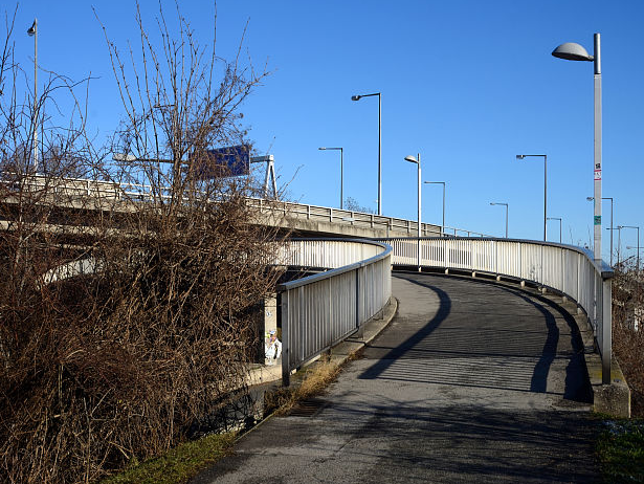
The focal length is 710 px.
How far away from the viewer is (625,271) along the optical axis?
2158 cm

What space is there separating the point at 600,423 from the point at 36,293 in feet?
15.1

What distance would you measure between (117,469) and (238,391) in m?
1.50

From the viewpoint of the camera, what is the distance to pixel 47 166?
19.7 feet

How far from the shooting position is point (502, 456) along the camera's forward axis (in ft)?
16.6

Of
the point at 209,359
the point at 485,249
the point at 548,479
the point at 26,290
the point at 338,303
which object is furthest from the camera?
the point at 485,249

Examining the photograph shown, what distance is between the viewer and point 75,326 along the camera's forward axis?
5.65m

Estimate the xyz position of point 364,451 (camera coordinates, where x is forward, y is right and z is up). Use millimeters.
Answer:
(5262, 318, -1546)

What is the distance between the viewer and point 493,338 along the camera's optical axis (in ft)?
32.8

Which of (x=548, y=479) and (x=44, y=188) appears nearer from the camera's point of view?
(x=548, y=479)

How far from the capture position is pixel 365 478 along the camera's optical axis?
15.4 ft

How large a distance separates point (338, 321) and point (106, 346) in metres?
3.75

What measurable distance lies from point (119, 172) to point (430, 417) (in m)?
3.76

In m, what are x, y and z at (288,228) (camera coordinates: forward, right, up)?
(8.58, -0.40, 0.16)

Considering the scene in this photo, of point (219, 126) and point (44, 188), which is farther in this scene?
point (219, 126)

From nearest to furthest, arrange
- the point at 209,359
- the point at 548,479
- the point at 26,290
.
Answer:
1. the point at 548,479
2. the point at 26,290
3. the point at 209,359

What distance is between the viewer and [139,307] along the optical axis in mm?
6526

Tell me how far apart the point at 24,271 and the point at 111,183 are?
5.40ft

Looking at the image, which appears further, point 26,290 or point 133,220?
point 133,220

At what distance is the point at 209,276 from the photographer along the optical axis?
6.89m

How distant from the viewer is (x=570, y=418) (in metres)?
5.95

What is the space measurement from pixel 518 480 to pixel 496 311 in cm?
854

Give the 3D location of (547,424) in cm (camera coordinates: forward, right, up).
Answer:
(579, 183, -149)
